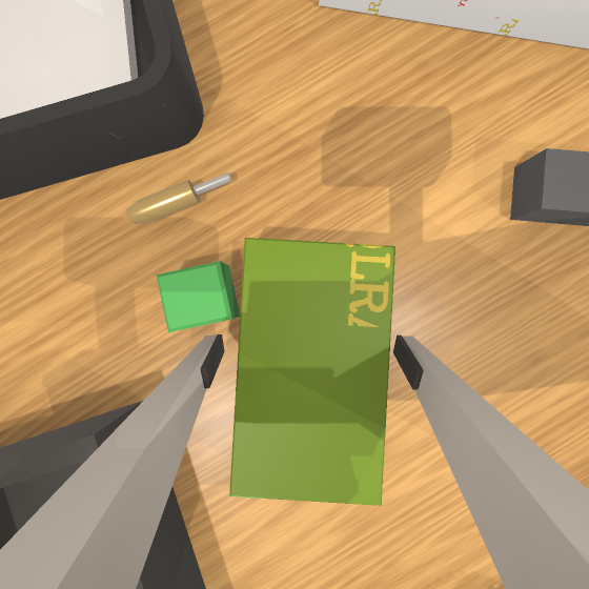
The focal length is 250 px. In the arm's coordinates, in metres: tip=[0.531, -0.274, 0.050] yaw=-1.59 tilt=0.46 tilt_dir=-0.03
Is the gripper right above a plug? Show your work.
Plug: pixel (171, 200)
Where the gripper would land: (307, 337)
Gap right in the image ~ -0.060 m
Gap up in the image ~ 0.062 m
Image right, in the arm's axes = (cos(yaw), sin(yaw)) = (cos(-1.59), sin(-1.59)) = (-0.019, -1.000)
Image up, in the arm's axes = (-sin(yaw), cos(yaw)) = (1.000, -0.019)
Move = gap right * image right + gap up * image up = -0.060 * (-0.019, -1.000) + 0.062 * (1.000, -0.019) = (0.063, 0.059) m
Target = tip + move = (0.531, -0.274) + (0.063, 0.059) = (0.594, -0.215) m
Length of the move = sqrt(0.063**2 + 0.059**2) = 0.086 m
Lined up (within 0.02 m)? 0.086 >= 0.02, so no
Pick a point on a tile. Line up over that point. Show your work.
Tile: pixel (62, 51)
Where the gripper would land: (307, 337)
Gap right in the image ~ -0.110 m
Gap up in the image ~ 0.129 m
Image right, in the arm's axes = (cos(yaw), sin(yaw)) = (cos(-1.59), sin(-1.59)) = (-0.019, -1.000)
Image up, in the arm's axes = (-sin(yaw), cos(yaw)) = (1.000, -0.019)
Move = gap right * image right + gap up * image up = -0.110 * (-0.019, -1.000) + 0.129 * (1.000, -0.019) = (0.131, 0.108) m
Target = tip + move = (0.531, -0.274) + (0.131, 0.108) = (0.662, -0.166) m
Length of the move = sqrt(0.131**2 + 0.108**2) = 0.170 m
Lined up to begin with (within 0.02 m)? 0.170 >= 0.02, so no
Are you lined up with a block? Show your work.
Block: pixel (198, 296)
Where the gripper would land: (307, 337)
Gap right in the image ~ -0.045 m
Gap up in the image ~ 0.019 m
Image right, in the arm's axes = (cos(yaw), sin(yaw)) = (cos(-1.59), sin(-1.59)) = (-0.019, -1.000)
Image up, in the arm's axes = (-sin(yaw), cos(yaw)) = (1.000, -0.019)
Move = gap right * image right + gap up * image up = -0.045 * (-0.019, -1.000) + 0.019 * (1.000, -0.019) = (0.020, 0.045) m
Target = tip + move = (0.531, -0.274) + (0.020, 0.045) = (0.551, -0.229) m
Length of the move = sqrt(0.020**2 + 0.045**2) = 0.049 m
Lined up (within 0.02 m)? 0.049 >= 0.02, so no
